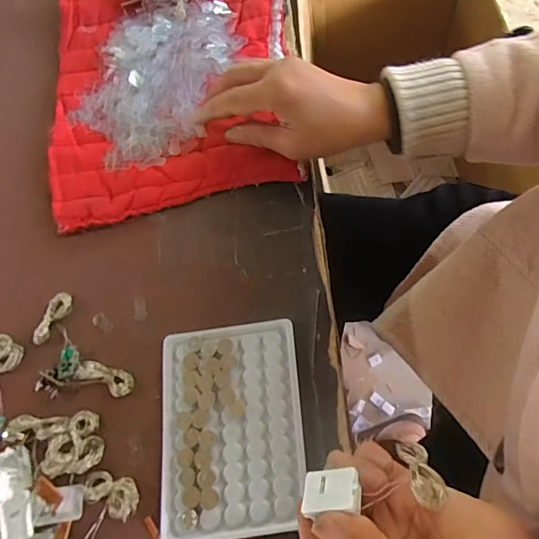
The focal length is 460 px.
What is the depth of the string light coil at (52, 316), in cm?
34.5
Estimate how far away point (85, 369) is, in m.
0.317
